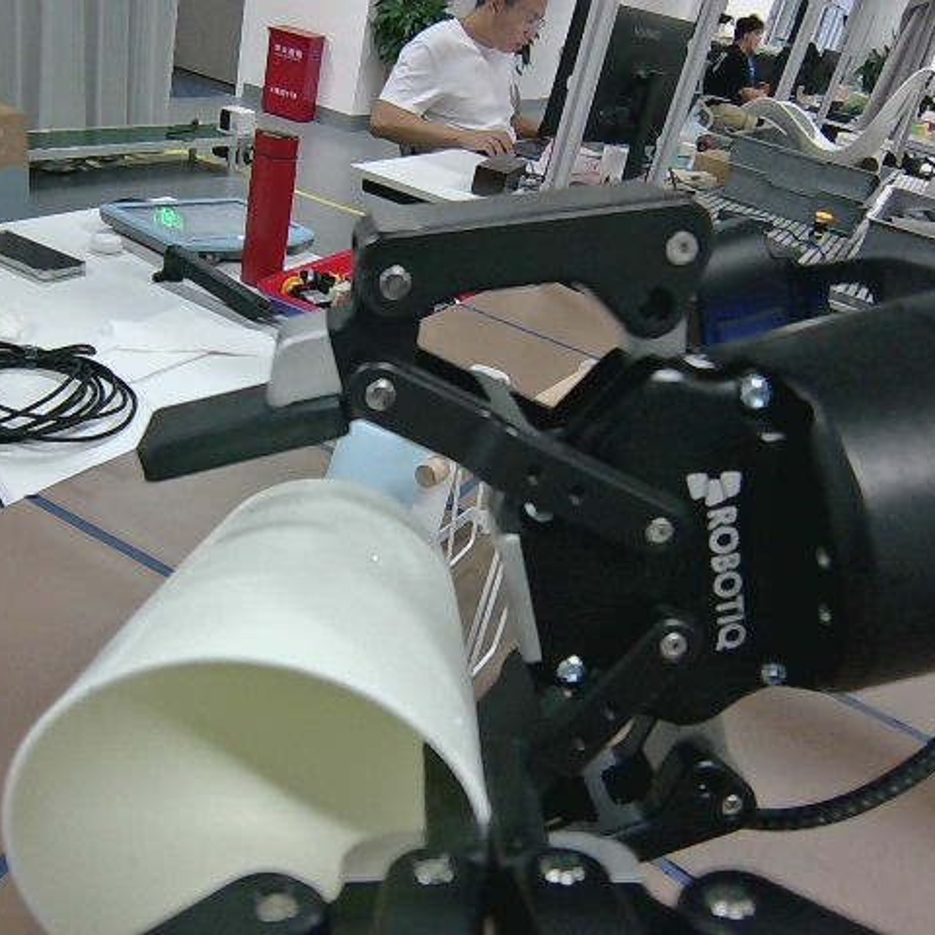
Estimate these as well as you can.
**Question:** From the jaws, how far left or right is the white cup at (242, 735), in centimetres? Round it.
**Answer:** left 5 centimetres

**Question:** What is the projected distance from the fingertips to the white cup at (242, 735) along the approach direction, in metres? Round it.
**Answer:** 0.03 metres

